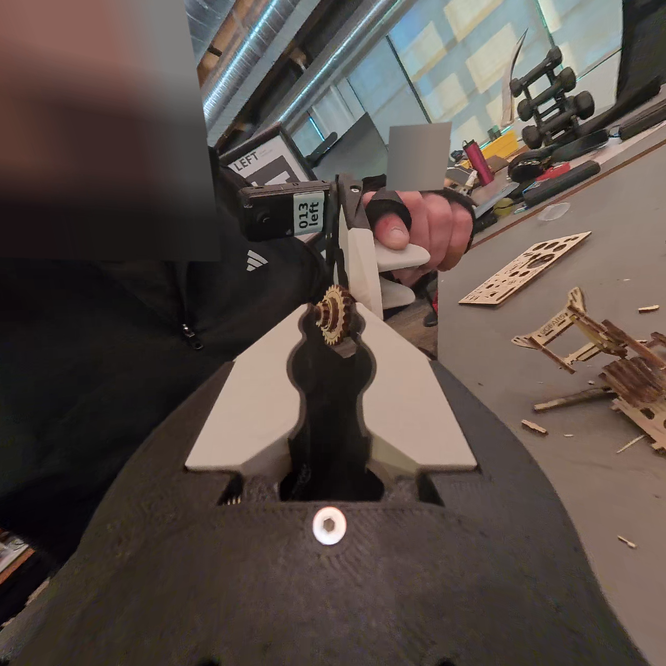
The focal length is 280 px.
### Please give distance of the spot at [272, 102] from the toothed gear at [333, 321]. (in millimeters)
about 5274 mm

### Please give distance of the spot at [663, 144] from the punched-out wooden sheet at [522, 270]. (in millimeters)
about 416 mm

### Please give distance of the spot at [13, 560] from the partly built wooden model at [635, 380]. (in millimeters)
about 1825 mm

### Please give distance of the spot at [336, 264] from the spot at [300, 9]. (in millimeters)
about 3741 mm

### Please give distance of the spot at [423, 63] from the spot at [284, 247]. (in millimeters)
about 5381 mm

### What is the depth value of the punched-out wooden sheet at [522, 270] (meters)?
about 0.413 m

